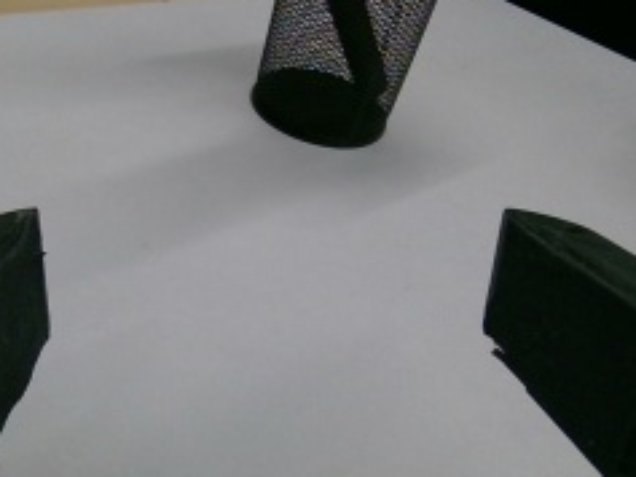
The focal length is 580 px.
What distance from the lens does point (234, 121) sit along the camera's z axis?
325 millimetres

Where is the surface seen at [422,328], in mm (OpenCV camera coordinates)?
(41, 36, 242)

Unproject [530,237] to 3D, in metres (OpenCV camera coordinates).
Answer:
(0.033, 0.000, 0.099)

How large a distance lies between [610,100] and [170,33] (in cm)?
35.1

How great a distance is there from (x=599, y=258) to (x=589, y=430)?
0.024 metres

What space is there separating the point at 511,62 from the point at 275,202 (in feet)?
1.063

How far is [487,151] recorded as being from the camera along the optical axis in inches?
14.88

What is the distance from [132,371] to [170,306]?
32 millimetres

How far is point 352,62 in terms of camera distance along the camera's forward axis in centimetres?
30.0

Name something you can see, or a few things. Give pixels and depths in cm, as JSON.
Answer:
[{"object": "cup", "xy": [352, 30], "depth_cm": 28.8}]

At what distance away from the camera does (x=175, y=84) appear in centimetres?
34.1

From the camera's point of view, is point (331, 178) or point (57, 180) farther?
point (331, 178)

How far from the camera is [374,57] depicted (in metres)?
0.300

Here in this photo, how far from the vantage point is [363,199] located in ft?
0.987

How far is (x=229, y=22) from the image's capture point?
1.415ft

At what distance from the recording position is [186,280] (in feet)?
0.738

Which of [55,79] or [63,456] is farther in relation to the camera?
[55,79]

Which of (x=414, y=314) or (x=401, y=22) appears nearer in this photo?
(x=414, y=314)
